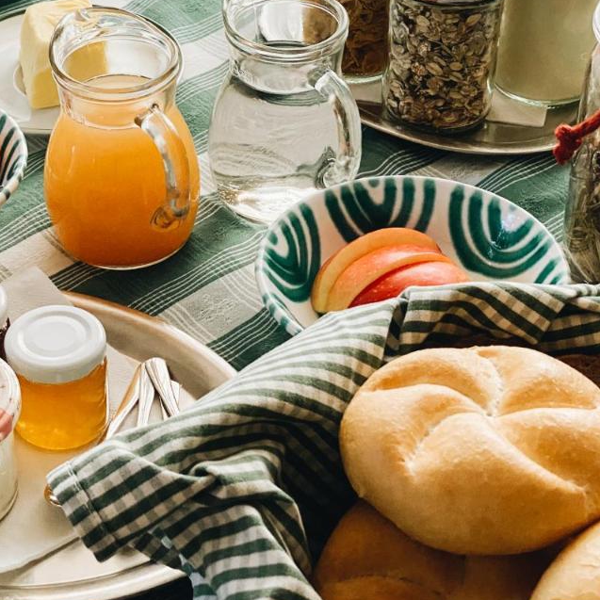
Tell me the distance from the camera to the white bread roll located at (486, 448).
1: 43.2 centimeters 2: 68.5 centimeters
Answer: 2: 68.5 centimeters
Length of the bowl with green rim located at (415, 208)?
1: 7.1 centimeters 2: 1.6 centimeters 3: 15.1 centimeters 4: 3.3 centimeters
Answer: 3: 15.1 centimeters
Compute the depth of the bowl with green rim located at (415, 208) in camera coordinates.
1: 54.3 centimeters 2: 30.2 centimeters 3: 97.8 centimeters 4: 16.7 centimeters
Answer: 3: 97.8 centimeters
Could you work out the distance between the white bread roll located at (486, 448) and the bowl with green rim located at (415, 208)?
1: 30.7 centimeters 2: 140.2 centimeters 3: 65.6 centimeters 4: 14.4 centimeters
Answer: 1: 30.7 centimeters
